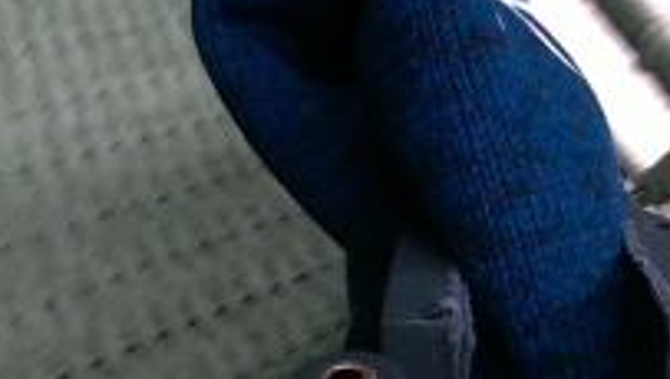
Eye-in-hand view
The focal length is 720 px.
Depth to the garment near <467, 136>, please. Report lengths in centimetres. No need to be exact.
9 centimetres.
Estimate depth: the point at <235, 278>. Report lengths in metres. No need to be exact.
0.27 metres.
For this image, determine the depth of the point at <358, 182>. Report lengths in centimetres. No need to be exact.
12 centimetres.
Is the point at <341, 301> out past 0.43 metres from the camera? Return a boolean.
False
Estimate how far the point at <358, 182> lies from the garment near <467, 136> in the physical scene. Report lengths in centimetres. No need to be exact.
3 centimetres.
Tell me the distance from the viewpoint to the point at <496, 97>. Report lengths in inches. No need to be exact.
3 inches.
